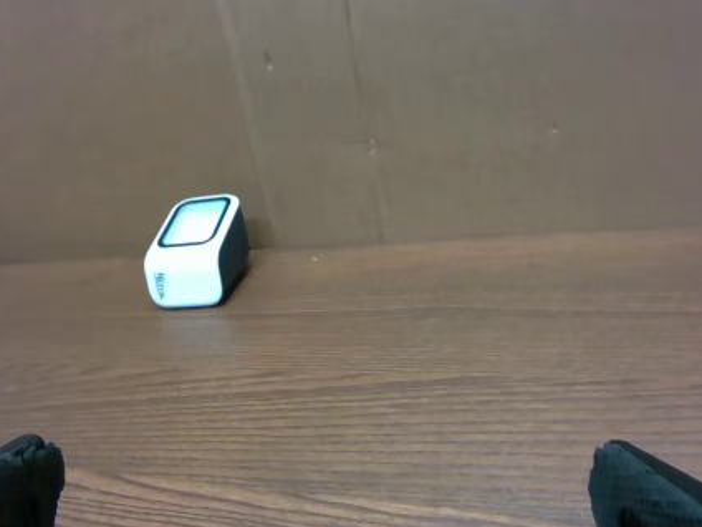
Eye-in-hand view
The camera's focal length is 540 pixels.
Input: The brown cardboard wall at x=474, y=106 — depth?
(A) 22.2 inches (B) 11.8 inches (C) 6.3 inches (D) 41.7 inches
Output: A
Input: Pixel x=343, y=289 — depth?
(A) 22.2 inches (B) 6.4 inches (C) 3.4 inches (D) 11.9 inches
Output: A
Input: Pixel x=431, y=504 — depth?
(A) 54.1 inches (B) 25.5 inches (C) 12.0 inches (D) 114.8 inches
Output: C
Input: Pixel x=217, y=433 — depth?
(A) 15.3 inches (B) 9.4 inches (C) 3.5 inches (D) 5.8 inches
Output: A
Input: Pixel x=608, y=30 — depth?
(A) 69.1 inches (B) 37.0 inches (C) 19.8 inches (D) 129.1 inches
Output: C
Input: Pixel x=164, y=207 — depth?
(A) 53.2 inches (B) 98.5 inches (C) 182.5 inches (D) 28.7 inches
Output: D
